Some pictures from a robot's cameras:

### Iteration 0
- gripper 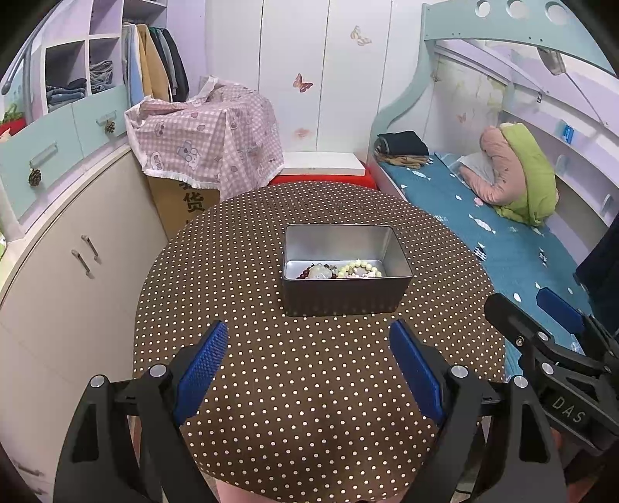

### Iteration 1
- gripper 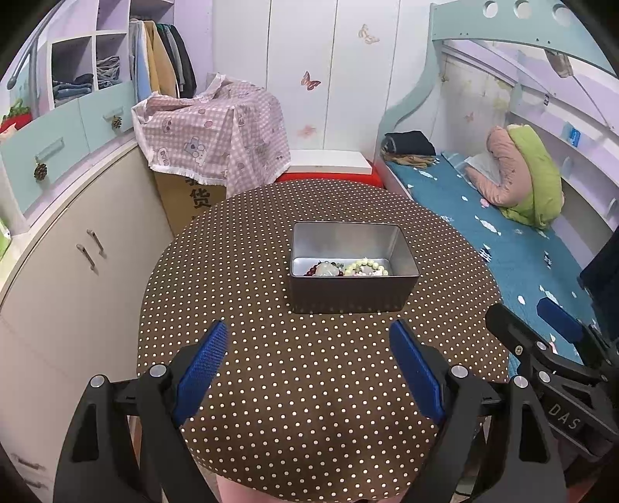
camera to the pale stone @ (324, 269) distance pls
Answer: 318 millimeters
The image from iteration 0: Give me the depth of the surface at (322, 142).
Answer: 1556 millimeters
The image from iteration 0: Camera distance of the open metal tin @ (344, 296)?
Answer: 262 millimeters
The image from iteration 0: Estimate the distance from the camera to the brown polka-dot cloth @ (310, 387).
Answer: 225 millimeters
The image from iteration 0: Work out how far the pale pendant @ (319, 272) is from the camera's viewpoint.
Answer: 318 millimeters
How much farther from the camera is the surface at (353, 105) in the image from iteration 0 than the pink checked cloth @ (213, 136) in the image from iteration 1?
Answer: 606 millimeters
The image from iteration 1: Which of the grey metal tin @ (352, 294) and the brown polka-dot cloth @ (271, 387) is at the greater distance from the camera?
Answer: the grey metal tin
